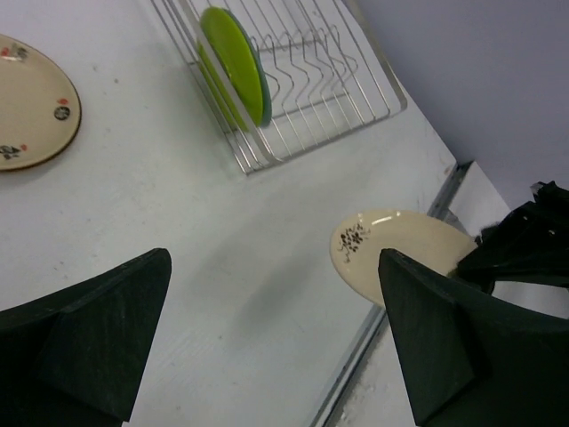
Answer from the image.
Q: Would pulling the cream plate at (40, 107) to the left bring it closer to the centre of the photo?
A: no
Q: If the cream plate at (40, 107) must end up exactly halfway across the photo, which way does it travel, right or left?
A: right
